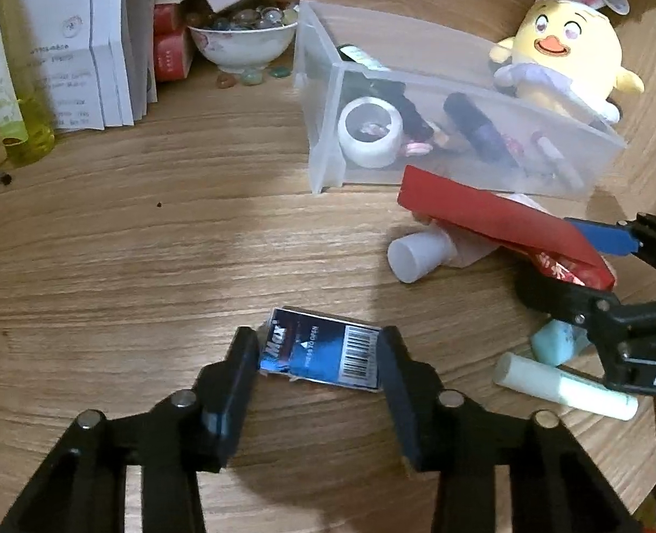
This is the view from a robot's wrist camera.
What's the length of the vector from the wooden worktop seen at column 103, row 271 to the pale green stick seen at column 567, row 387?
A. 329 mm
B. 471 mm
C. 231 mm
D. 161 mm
C.

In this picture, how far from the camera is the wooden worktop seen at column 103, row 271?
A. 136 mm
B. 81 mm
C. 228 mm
A.

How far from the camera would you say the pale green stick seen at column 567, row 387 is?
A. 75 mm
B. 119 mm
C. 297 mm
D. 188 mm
B.

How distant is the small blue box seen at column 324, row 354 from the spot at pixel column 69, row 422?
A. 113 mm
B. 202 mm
A.

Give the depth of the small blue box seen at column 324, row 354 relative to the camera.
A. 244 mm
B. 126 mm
B.

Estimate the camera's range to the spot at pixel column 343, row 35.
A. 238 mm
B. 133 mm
A.

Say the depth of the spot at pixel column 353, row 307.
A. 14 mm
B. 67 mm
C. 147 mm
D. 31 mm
C.

